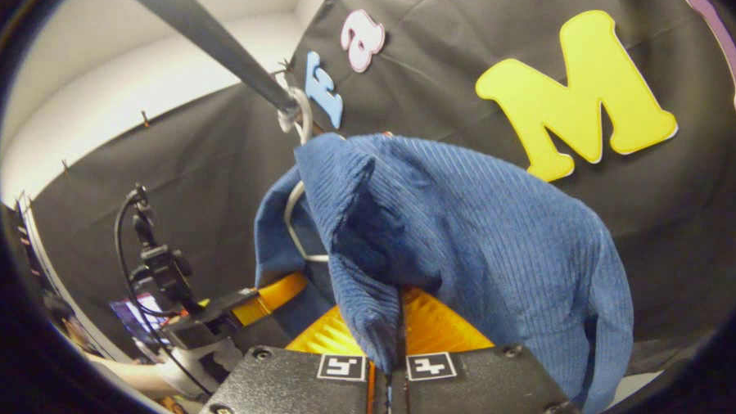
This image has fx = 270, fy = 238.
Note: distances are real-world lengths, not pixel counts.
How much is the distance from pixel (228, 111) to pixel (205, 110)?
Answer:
About 13.5 cm
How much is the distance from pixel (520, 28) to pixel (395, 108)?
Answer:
About 43.8 cm
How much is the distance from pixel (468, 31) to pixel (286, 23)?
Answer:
About 186.6 cm
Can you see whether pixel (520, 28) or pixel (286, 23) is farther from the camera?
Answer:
Pixel (286, 23)
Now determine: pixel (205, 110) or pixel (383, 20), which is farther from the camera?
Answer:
Pixel (205, 110)
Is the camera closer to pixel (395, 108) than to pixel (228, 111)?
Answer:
Yes
